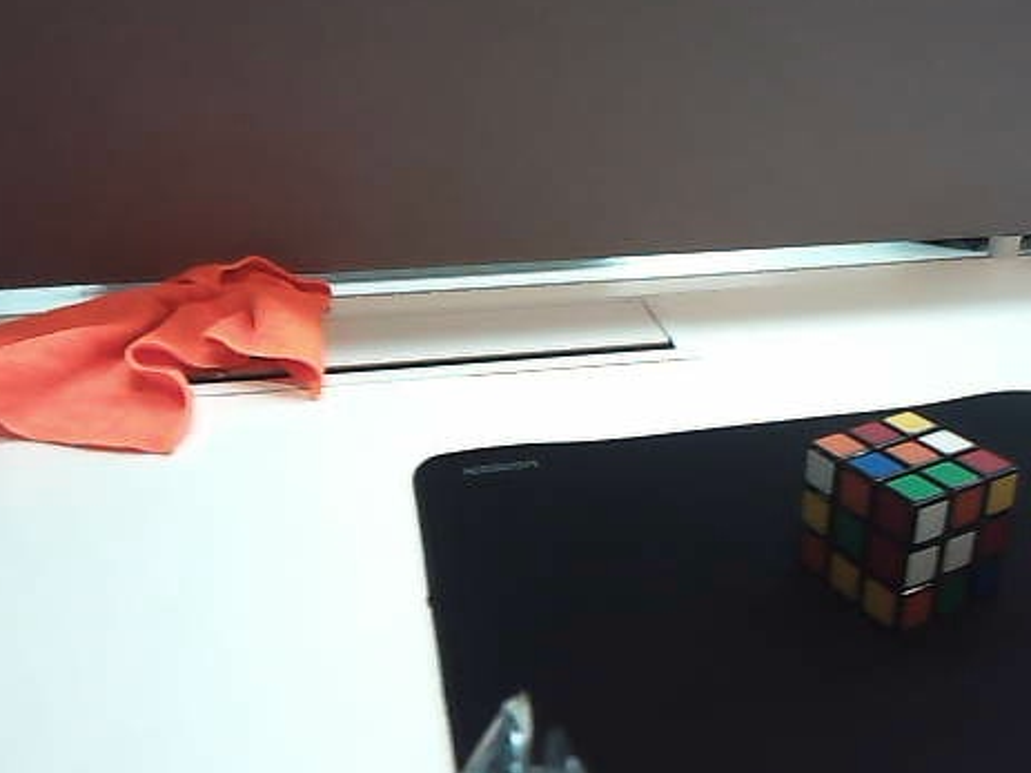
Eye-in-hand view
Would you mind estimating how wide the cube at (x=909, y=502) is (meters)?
Approximately 0.080 m
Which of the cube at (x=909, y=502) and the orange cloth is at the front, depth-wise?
The cube
